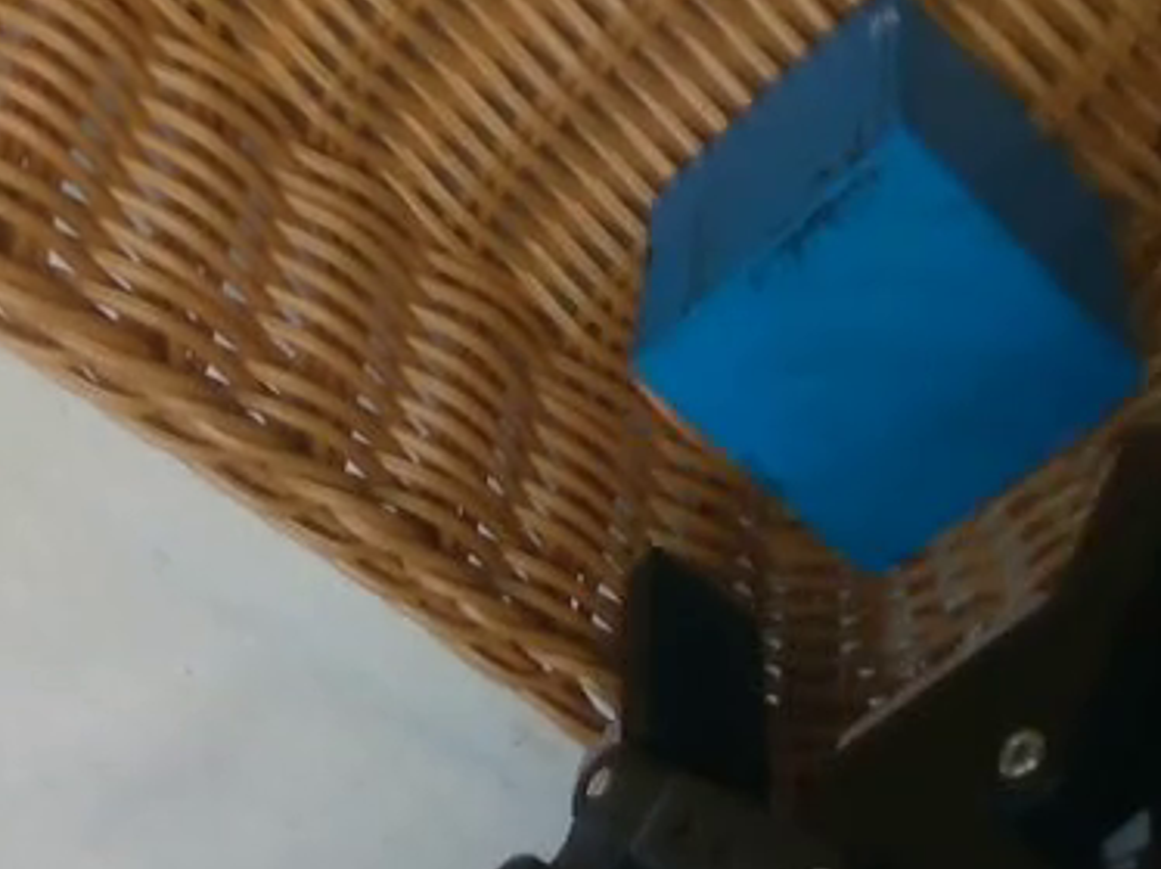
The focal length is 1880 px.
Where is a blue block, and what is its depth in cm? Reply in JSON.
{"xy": [892, 283], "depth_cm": 24.0}
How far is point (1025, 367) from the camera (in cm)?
24.7
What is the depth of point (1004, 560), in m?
0.30
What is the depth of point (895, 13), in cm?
25.7
